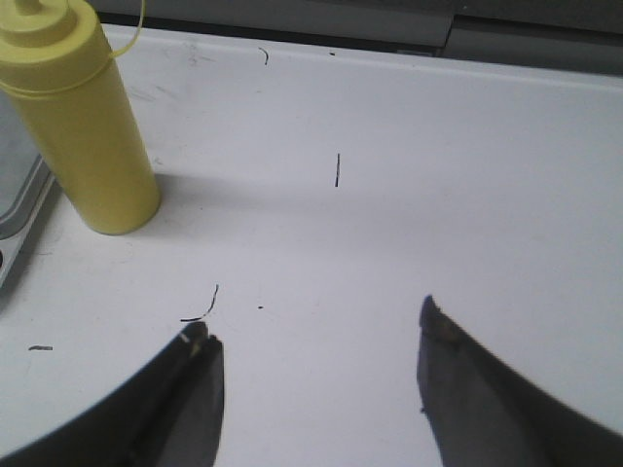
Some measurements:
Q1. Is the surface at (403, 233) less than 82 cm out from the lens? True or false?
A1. True

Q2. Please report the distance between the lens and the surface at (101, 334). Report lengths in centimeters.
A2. 33.4 cm

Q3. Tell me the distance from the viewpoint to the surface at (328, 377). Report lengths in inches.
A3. 13.0 in

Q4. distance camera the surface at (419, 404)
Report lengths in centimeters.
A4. 32.3 cm

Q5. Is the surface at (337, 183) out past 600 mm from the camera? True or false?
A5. False

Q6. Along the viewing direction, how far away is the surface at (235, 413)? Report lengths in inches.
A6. 12.3 in

